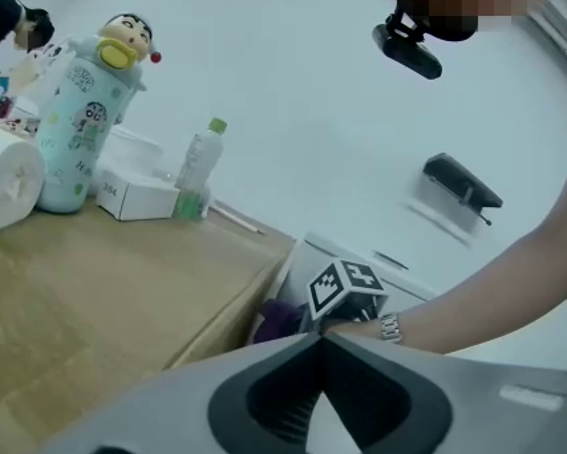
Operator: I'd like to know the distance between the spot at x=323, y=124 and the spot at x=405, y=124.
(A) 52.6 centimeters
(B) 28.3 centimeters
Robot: (B)
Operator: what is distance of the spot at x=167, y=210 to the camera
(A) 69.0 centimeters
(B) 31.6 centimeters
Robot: (B)
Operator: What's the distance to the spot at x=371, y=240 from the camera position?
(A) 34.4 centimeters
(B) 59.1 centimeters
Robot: (B)
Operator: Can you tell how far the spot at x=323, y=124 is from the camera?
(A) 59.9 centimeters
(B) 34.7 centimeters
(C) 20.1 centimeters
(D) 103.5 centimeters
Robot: (A)
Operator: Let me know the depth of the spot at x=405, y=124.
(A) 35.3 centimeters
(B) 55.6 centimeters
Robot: (B)
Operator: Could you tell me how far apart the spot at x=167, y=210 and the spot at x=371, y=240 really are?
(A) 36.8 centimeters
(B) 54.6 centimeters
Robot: (B)
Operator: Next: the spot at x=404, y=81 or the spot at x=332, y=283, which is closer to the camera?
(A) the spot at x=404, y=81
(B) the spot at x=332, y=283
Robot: (B)
